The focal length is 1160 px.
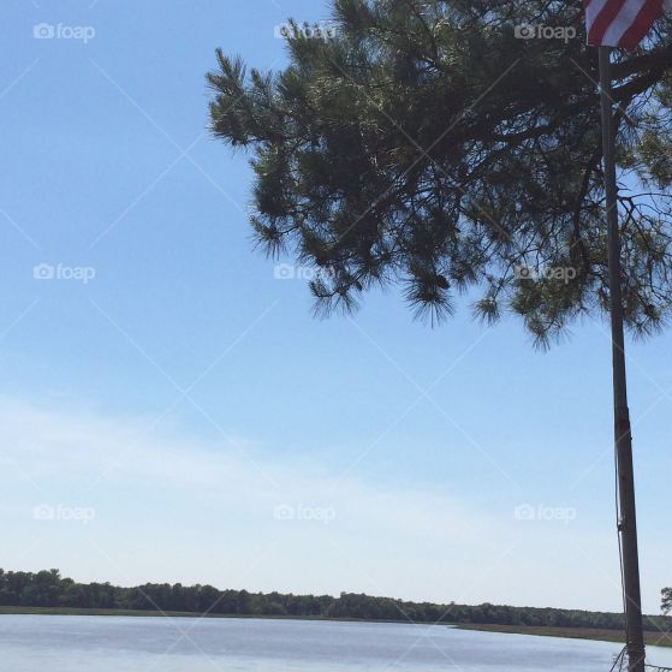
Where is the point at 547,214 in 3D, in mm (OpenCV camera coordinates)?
(2156, -1244, 11899)

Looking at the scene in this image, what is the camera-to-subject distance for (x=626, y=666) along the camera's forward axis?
7634 mm

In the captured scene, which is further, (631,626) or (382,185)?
(382,185)

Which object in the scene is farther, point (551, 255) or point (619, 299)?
point (551, 255)

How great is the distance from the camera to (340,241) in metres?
11.2

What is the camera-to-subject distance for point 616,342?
7.89m

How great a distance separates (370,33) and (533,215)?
8.47ft

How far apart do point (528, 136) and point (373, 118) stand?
1626 mm

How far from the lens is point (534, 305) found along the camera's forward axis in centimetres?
1292

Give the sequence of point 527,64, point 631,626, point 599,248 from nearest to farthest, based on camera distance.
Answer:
point 631,626 → point 527,64 → point 599,248

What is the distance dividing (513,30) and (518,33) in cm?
7

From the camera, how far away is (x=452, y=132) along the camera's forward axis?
35.2 feet

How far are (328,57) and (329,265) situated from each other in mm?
2004

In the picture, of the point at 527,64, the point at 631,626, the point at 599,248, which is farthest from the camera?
the point at 599,248

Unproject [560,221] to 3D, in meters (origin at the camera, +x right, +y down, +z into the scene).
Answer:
(2.32, -1.19, 12.07)

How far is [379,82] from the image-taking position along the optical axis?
10.6 m

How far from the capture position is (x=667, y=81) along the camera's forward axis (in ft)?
39.7

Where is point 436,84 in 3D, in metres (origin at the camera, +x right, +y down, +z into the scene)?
(0.93, -2.30, 10.55)

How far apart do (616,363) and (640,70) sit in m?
3.92

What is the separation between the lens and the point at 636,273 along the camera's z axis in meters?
12.7

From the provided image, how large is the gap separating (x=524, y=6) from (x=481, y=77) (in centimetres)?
98

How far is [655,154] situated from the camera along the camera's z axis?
1268 cm
